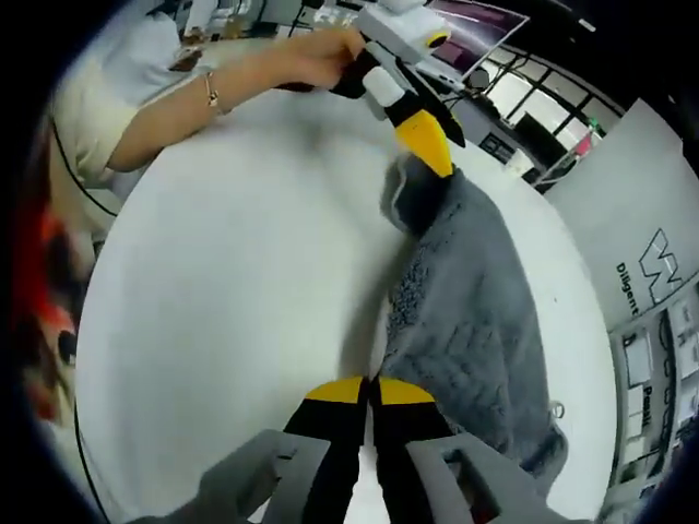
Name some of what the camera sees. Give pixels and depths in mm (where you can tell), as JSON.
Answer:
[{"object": "small metal ring", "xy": [558, 413]}, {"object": "towel", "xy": [469, 295], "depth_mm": 195}, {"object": "bracelet", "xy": [210, 92]}]

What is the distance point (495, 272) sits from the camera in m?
0.236

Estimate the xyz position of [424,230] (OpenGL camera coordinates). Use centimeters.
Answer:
(6.1, 4.1, -21.8)

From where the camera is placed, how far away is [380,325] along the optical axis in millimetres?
156

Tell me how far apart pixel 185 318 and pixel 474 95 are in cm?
306.7

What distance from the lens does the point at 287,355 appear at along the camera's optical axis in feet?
0.410

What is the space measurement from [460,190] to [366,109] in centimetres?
27.9

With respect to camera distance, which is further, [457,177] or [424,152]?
[457,177]

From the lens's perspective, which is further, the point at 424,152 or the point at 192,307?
the point at 424,152

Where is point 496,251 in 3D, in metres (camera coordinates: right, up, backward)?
(0.172, 0.027, -0.260)

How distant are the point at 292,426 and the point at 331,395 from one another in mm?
26

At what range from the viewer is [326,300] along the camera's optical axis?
0.152 meters

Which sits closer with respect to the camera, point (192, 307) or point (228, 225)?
point (192, 307)

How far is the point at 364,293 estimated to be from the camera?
16.5cm

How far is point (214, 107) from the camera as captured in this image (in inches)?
6.17

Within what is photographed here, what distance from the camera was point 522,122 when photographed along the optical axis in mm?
2346

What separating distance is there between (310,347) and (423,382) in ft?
0.256

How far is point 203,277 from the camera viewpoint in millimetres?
124
